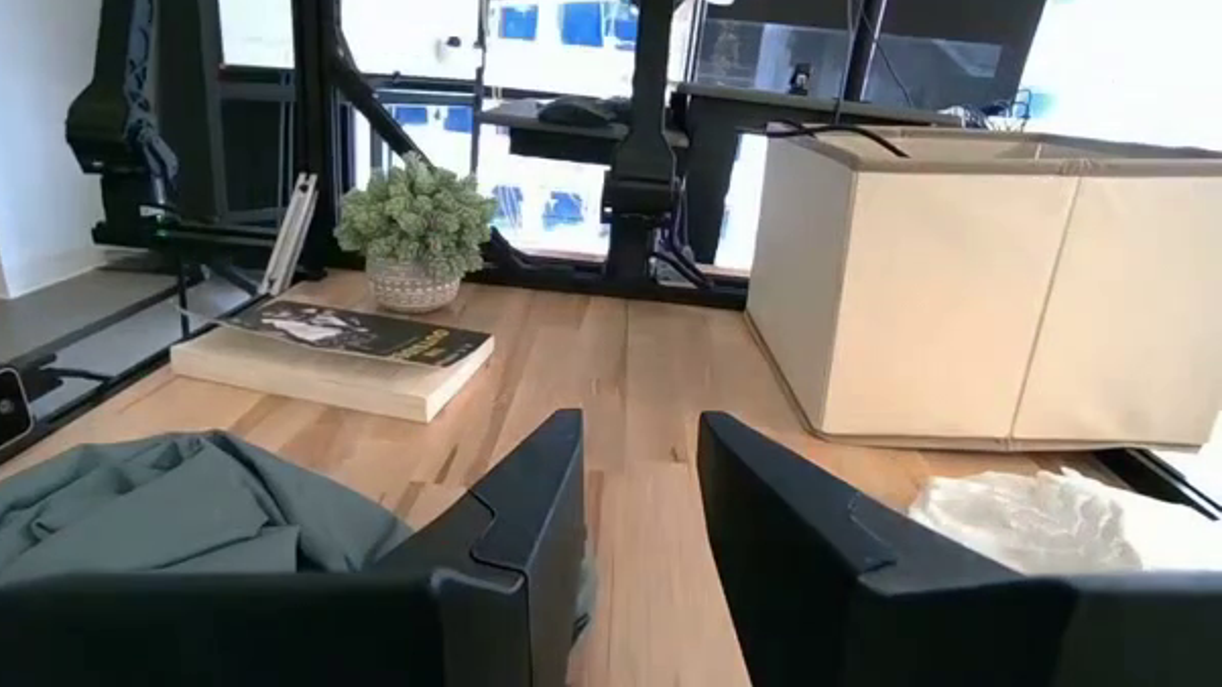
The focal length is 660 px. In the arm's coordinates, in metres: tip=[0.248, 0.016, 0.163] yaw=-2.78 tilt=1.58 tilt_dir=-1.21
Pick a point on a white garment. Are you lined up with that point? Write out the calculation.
White garment: at (1040, 515)
Going straight down, the gripper lands: below the picture
Offset right in the picture ~ 0.239 m
Offset up in the picture ~ 0.181 m
Picture right, in the arm's axes = (cos(yaw), sin(yaw)) = (cos(-2.78), sin(-2.78)) = (-0.935, -0.354)
Picture up, in the arm's axes = (-sin(yaw), cos(yaw)) = (0.354, -0.935)
Move = offset right * picture right + offset up * picture up = 0.239 * (-0.935, -0.354) + 0.181 * (0.354, -0.935) = (-0.159, -0.254) m
Goal = tip + move = (0.248, 0.016) + (-0.159, -0.254) = (0.089, -0.238) m
Length of the move = sqrt((-0.159)**2 + (-0.254)**2) = 0.300 m
Lined up (within 0.02 m)? 0.300 >= 0.02, so no
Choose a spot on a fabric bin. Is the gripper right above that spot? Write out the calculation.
Fabric bin: at (979, 279)
Going straight down, the gripper lands: below the picture
Offset right in the picture ~ 0.236 m
Offset up in the picture ~ 0.286 m
Picture right, in the arm's axes = (cos(yaw), sin(yaw)) = (cos(-2.78), sin(-2.78)) = (-0.935, -0.354)
Picture up, in the arm's axes = (-sin(yaw), cos(yaw)) = (0.354, -0.935)
Move = offset right * picture right + offset up * picture up = 0.236 * (-0.935, -0.354) + 0.286 * (0.354, -0.935) = (-0.119, -0.351) m
Goal = tip + move = (0.248, 0.016) + (-0.119, -0.351) = (0.129, -0.335) m
Length of the move = sqrt((-0.119)**2 + (-0.351)**2) = 0.371 m
Lined up (within 0.02 m)? 0.371 >= 0.02, so no
